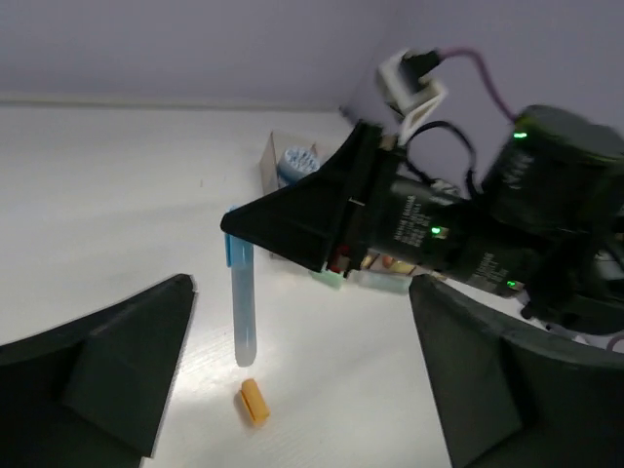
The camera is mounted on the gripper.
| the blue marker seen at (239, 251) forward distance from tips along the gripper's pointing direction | 89 millimetres. |
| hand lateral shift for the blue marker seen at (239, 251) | 49 millimetres left. |
